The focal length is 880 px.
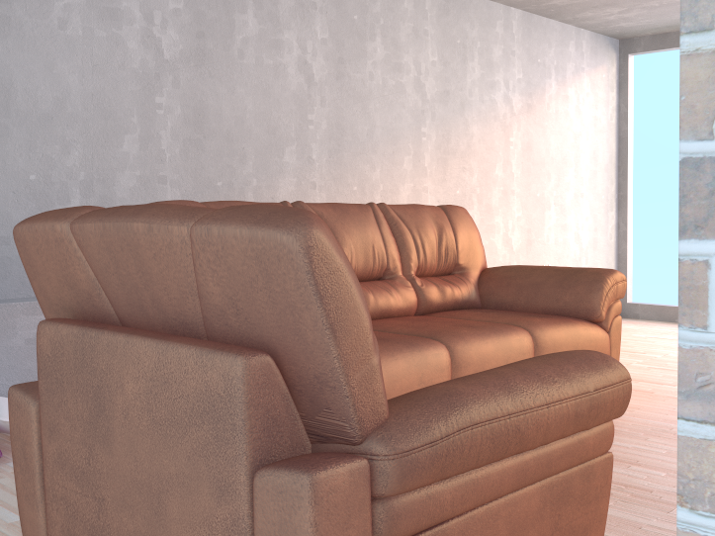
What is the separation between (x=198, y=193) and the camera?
177 inches

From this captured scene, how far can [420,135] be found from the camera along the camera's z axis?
5.81 metres

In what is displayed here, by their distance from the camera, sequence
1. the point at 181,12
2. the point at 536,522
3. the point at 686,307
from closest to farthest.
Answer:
the point at 686,307 → the point at 536,522 → the point at 181,12

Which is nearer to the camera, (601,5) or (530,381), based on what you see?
(530,381)

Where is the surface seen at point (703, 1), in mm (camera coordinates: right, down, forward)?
(199, -154, 507)

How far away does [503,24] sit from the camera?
21.2ft

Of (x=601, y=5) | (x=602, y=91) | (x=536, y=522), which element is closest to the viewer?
(x=536, y=522)

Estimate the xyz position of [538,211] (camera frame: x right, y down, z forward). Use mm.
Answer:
(1415, -448, 6921)

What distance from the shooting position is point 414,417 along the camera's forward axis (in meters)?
1.35

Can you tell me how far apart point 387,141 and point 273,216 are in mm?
4390

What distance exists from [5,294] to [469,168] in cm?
348

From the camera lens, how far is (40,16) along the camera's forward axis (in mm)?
3812

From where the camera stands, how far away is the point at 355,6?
17.4 ft

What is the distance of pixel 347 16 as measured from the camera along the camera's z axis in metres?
5.26

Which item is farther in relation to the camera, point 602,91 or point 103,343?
point 602,91

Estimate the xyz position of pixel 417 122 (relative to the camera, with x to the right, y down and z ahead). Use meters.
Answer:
(0.40, -0.97, 5.79)

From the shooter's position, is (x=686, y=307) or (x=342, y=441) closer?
(x=686, y=307)

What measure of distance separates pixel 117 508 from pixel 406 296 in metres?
2.54

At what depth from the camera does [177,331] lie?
148 cm

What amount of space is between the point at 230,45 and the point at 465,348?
225 cm

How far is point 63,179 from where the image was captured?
3938 millimetres

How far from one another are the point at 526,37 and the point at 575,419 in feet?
18.2

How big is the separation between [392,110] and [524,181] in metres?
1.61
